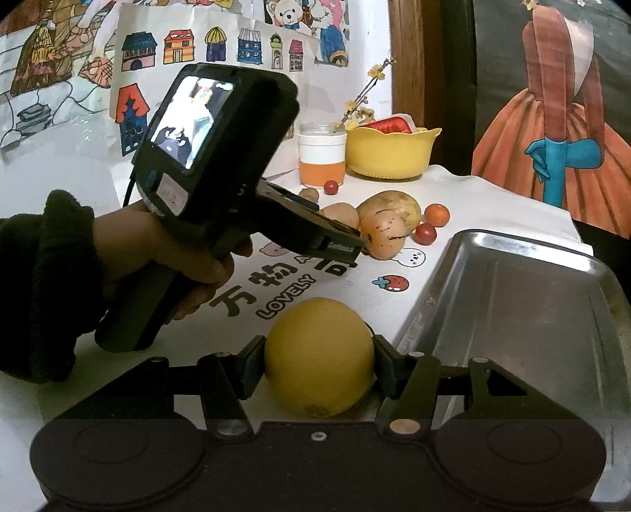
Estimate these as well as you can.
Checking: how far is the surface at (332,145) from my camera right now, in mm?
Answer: Approximately 446 mm.
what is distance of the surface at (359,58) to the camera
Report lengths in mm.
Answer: Approximately 551 mm.
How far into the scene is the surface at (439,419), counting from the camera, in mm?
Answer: Approximately 127 mm.
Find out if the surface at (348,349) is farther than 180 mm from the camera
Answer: No.
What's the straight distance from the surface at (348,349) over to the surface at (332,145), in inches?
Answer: Approximately 16.1 in.
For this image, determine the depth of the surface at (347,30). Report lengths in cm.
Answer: Approximately 47.9 cm.
